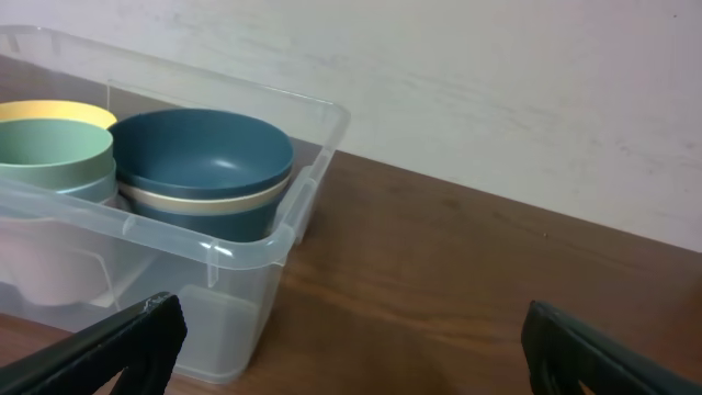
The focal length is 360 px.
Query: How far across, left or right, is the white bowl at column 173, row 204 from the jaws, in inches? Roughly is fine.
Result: 5 in left.
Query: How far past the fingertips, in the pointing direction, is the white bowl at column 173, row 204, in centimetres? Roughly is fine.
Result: 16 cm.
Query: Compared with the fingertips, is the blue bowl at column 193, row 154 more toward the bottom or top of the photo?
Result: Top.
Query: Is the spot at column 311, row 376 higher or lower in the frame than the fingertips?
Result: Lower.
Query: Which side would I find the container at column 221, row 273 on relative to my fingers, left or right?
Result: Left.
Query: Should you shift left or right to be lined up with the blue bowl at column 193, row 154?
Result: Left.
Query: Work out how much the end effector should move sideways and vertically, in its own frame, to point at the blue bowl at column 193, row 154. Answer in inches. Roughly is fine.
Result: 7 in left; 2 in down.
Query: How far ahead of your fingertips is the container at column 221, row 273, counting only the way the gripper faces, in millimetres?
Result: 68 mm.
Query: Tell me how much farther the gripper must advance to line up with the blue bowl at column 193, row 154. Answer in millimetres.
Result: 292 mm.
